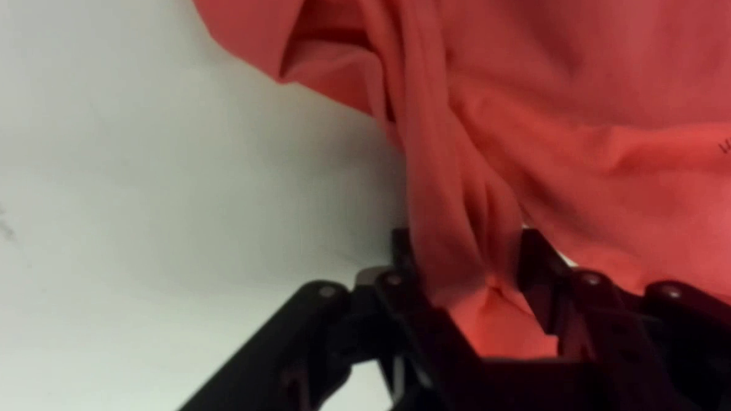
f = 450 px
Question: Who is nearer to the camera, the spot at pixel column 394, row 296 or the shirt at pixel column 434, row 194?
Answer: the spot at pixel column 394, row 296

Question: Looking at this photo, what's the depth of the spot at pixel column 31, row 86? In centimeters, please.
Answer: 15.4cm

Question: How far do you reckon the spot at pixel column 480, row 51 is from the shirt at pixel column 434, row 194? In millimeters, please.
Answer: 56mm

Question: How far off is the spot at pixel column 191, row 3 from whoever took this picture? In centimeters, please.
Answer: 15.4cm

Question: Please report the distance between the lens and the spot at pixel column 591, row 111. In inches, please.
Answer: 6.4in

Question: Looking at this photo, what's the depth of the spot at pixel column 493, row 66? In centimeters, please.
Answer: 15.9cm

